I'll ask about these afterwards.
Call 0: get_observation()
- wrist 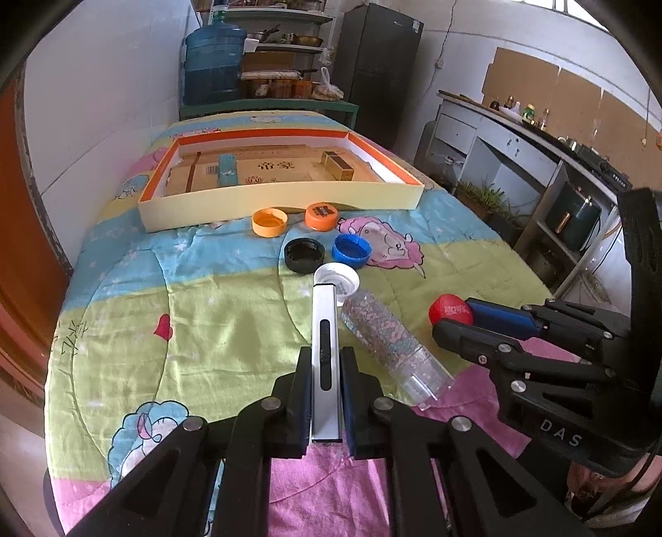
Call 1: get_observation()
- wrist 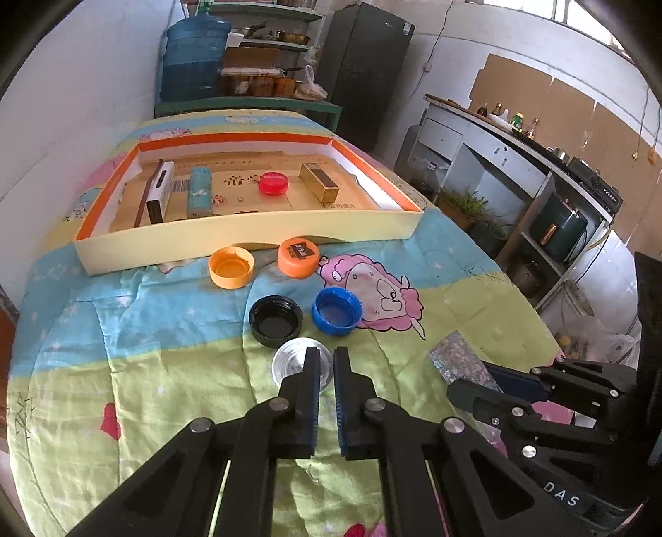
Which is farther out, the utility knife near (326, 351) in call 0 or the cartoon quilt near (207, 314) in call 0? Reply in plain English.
Out of the utility knife near (326, 351) in call 0 and the cartoon quilt near (207, 314) in call 0, the one further from the camera is the cartoon quilt.
